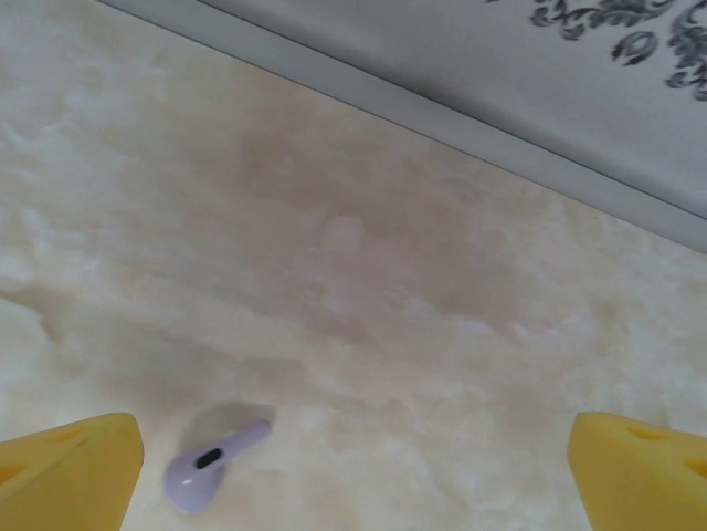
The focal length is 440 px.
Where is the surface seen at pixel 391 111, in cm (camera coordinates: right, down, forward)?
(1.6, -6.8, 18.5)

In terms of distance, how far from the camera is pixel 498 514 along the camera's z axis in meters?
0.147

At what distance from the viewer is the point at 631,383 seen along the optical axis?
0.559 ft

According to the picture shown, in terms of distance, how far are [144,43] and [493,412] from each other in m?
0.191

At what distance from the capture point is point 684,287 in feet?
0.618

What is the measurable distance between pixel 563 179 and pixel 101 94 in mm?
193

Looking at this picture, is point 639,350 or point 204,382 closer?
point 204,382

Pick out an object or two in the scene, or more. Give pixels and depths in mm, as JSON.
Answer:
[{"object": "wall", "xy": [464, 122], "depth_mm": 192}, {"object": "beige marble-look table", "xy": [333, 221], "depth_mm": 162}]

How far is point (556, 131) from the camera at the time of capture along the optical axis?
204 mm

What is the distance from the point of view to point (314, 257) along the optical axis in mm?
157

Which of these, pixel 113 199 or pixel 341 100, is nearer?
pixel 113 199

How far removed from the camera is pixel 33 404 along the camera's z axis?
0.418ft

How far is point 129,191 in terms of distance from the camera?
5.89 inches

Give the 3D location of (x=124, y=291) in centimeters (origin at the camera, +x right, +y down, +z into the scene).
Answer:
(-7.5, 0.7, 14.1)

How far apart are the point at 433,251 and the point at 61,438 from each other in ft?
0.421

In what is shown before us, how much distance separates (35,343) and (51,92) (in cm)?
8.9

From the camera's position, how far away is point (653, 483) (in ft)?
0.227
